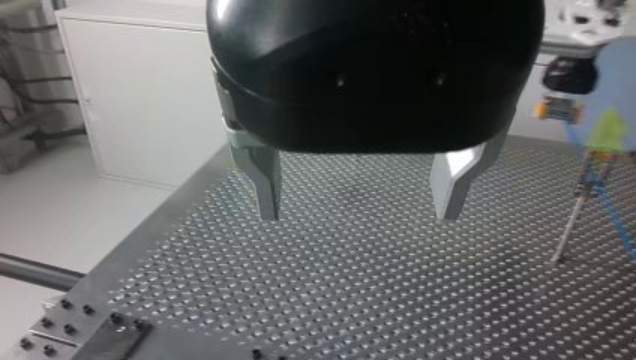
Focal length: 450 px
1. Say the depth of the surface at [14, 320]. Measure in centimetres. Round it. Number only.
142
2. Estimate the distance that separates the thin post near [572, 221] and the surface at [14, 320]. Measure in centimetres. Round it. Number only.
157
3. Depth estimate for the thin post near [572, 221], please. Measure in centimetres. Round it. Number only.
60
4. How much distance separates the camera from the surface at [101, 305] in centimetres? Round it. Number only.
54
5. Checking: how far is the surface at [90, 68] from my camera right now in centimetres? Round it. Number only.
174
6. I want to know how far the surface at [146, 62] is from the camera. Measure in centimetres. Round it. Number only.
166
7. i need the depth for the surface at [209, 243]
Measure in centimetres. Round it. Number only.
64
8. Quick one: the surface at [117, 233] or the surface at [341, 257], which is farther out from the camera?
surface at [117, 233]
